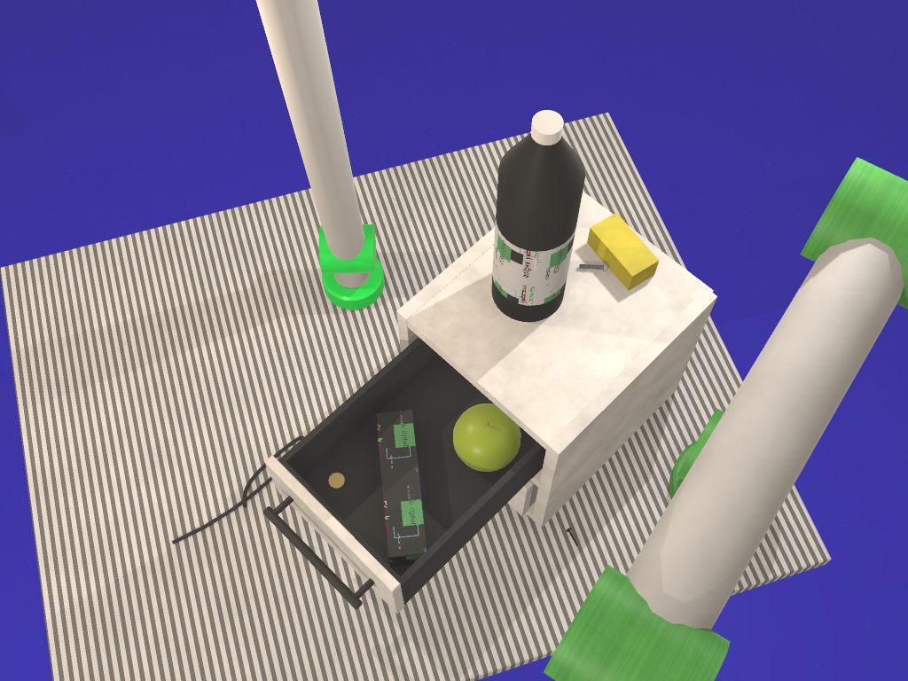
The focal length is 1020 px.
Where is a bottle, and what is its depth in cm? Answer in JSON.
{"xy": [536, 221], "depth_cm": 103.3}
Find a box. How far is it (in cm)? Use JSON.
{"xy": [401, 488], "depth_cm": 120.9}
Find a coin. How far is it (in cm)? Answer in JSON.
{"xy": [336, 480], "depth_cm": 125.4}
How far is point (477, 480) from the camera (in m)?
1.256
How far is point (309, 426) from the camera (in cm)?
144.8
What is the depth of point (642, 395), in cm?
129.0
